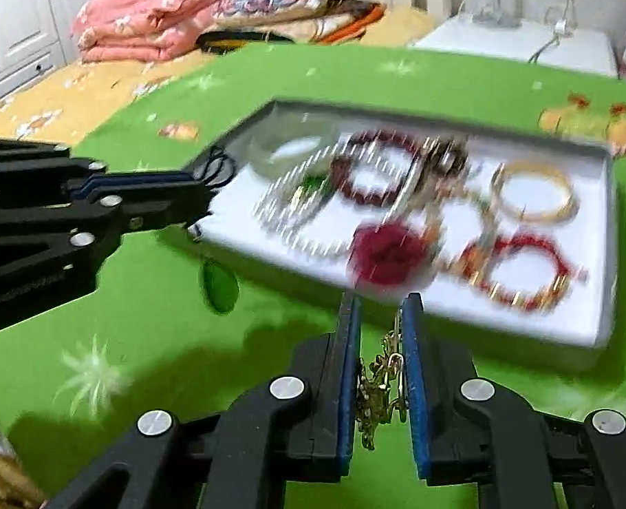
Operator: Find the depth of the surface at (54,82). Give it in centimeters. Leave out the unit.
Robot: 141.9
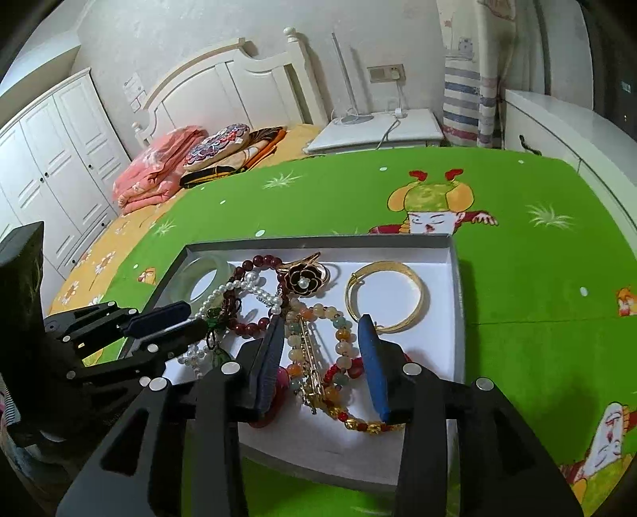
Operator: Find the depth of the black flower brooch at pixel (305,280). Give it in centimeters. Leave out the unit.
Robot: 19.2
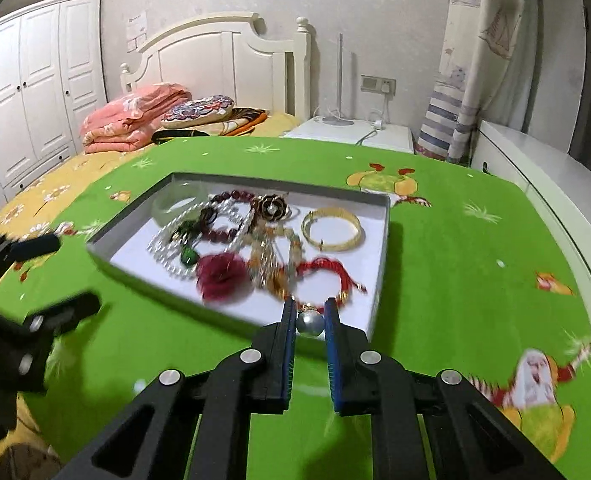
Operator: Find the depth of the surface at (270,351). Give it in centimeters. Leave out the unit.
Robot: 8.1
